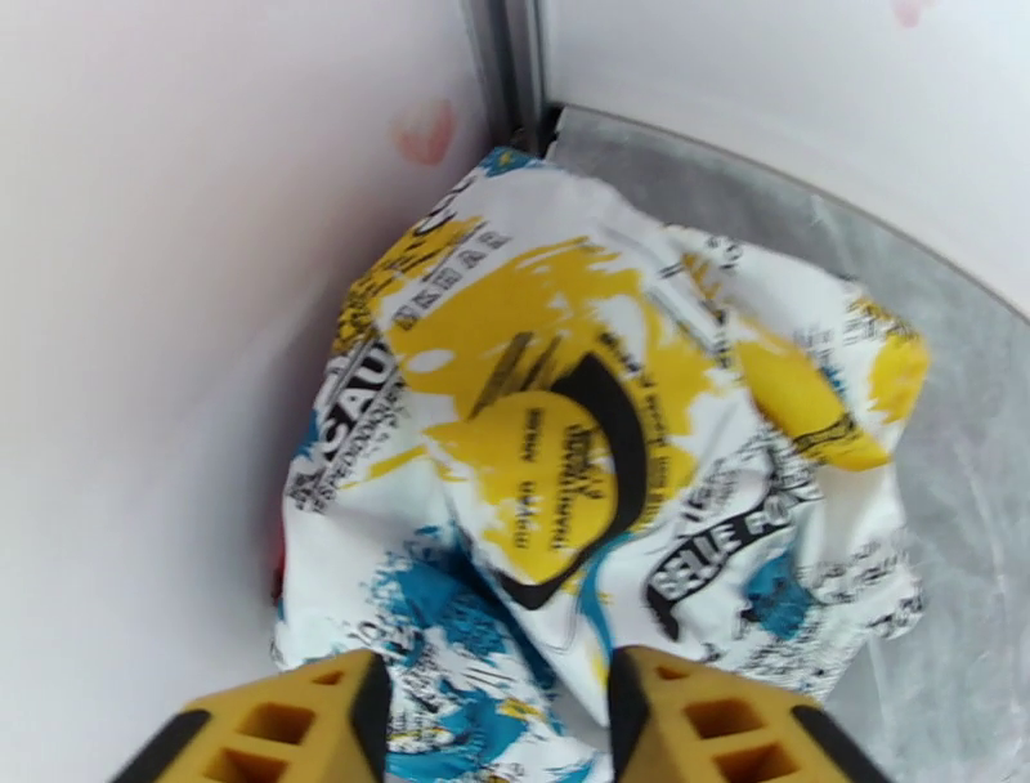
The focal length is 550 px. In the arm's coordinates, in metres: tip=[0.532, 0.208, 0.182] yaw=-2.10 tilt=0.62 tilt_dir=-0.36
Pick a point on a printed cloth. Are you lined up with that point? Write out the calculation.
Printed cloth: at (603, 428)
Going straight down, the gripper lands at: (530, 601)
Offset right in the image ~ 0.018 m
Offset up in the image ~ 0.048 m
Image right, in the arm's axes = (cos(yaw), sin(yaw)) = (cos(-2.10), sin(-2.10)) = (-0.505, -0.863)
Image up, in the arm's axes = (-sin(yaw), cos(yaw)) = (0.863, -0.505)
Move = offset right * image right + offset up * image up = 0.018 * (-0.505, -0.863) + 0.048 * (0.863, -0.505) = (0.032, -0.040) m
New position = tip + move = (0.532, 0.208) + (0.032, -0.040) = (0.564, 0.168) m
Length of the move = sqrt(0.032**2 + (-0.040)**2) = 0.051 m
Lined up (within 0.02 m)? 0.051 >= 0.02, so no
